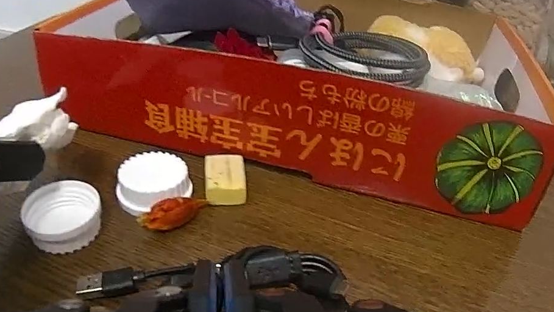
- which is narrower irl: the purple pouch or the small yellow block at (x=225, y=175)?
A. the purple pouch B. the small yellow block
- B. the small yellow block
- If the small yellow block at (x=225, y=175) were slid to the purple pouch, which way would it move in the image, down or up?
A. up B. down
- A. up
